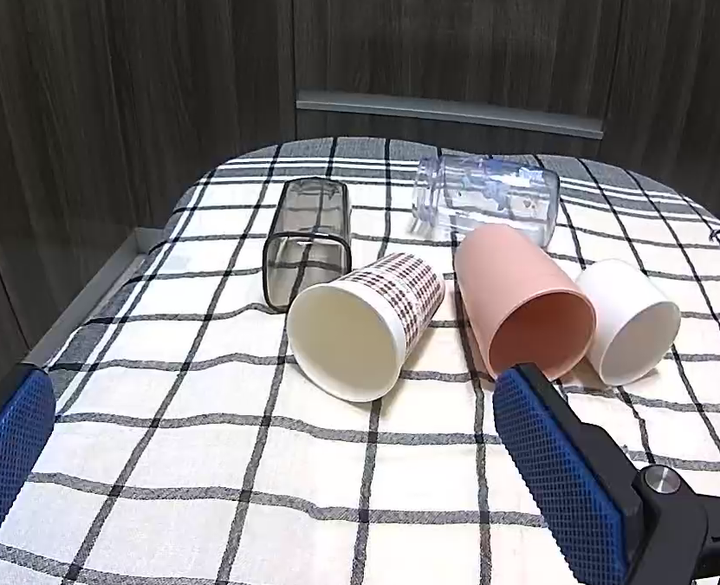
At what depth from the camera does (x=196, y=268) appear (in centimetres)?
40.6

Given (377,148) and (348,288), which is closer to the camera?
(348,288)

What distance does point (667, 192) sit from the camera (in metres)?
0.558

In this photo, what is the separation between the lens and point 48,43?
70.2 cm

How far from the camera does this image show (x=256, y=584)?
21.2 centimetres

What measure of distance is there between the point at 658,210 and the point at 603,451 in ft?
1.760

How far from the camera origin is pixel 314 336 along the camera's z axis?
12.05 inches

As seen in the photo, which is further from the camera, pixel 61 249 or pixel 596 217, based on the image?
pixel 61 249

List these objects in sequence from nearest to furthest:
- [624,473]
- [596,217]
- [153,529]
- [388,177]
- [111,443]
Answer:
[624,473]
[153,529]
[111,443]
[596,217]
[388,177]

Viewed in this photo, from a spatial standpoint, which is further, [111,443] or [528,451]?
[111,443]

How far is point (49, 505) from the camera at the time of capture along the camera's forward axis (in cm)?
22.1

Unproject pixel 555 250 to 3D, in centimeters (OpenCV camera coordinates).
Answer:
(17.7, -3.3, 45.4)

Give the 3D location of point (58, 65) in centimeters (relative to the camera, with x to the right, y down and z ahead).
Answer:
(-51.0, -38.2, 74.1)

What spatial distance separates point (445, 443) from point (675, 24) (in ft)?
2.915

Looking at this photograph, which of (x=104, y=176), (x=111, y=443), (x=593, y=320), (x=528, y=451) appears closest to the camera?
(x=528, y=451)

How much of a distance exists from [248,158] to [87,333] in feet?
1.010

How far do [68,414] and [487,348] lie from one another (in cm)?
24.5

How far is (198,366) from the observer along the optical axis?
32.0 centimetres

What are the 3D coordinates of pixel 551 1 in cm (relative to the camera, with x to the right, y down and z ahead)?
(34.7, -47.4, 76.8)

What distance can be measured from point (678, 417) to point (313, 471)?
0.780ft

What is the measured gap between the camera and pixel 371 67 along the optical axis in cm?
88.1

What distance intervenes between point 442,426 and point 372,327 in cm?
7.5

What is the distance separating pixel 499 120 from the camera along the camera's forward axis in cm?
91.0
